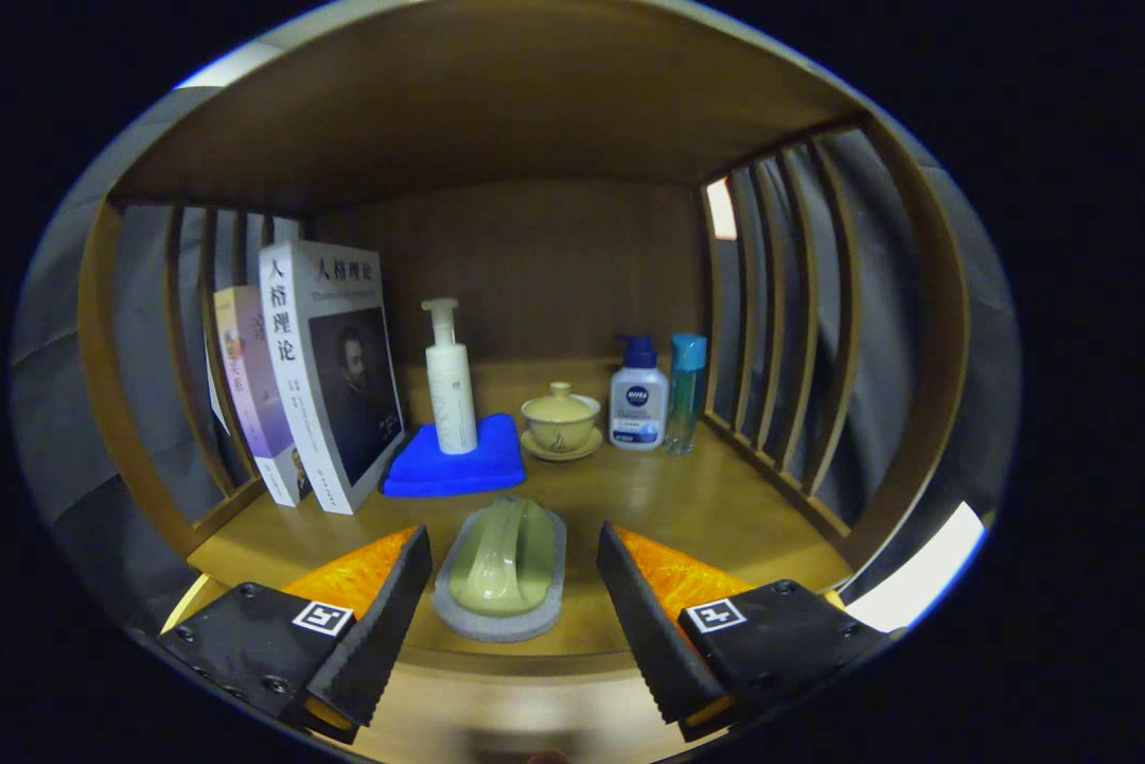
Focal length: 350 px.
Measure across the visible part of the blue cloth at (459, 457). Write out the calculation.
Physical size: about 12.9 cm
Endpoints: (390, 468), (519, 448)
Size in pixels = sqrt((519 - 390)^2 + (468 - 448)^2) = 131 px
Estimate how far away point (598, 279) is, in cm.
39.1
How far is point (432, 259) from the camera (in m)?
0.395
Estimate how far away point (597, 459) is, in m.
0.348
